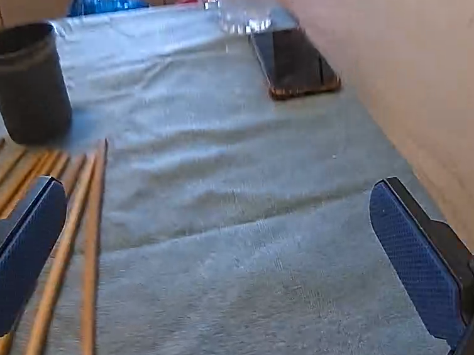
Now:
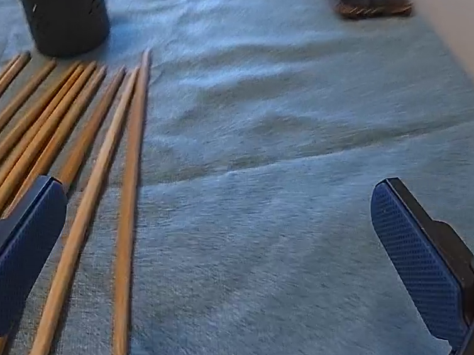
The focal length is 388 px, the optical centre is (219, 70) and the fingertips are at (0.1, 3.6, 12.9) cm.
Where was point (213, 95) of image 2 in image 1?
[158, 177]
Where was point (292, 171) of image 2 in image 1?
[222, 238]
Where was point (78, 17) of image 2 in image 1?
[44, 110]
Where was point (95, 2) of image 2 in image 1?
[58, 97]
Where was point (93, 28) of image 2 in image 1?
[57, 120]
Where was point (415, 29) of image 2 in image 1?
[341, 104]
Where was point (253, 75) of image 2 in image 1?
[192, 157]
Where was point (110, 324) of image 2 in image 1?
out of view
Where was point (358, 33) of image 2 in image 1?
[287, 113]
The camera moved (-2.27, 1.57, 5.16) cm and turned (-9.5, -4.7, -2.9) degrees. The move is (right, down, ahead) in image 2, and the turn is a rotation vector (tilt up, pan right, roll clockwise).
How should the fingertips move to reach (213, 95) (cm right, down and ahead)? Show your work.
Match in image 1: (158, 177)
Lens distortion: too large to triangulate
Depth: about 26.5 cm
Right of the camera = (x - centre x) * depth / focal length = (213 - 219) * 26.5 / 388 = -0.4 cm
Down from the camera = (y - centre y) * depth / focal length = (95 - 70) * 26.5 / 388 = 1.7 cm
Offset = (right, down, depth) - fingertips = (-0.4, 1.7, 26.5) - (0.1, 3.6, 12.9) = (-0.5, -1.9, 13.6) cm
Between the fingers? no
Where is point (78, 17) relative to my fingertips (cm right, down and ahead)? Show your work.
Match in image 1: (44, 110)
Lens distortion: too large to triangulate
Depth: about 30.0 cm
Right of the camera: about -11.5 cm
Down from the camera: about -4.3 cm
Offset = (right, down, depth) - fingertips = (-11.5, -4.3, 30.0) - (0.1, 3.6, 12.9) = (-11.6, -7.9, 17.1) cm
Between the fingers? no
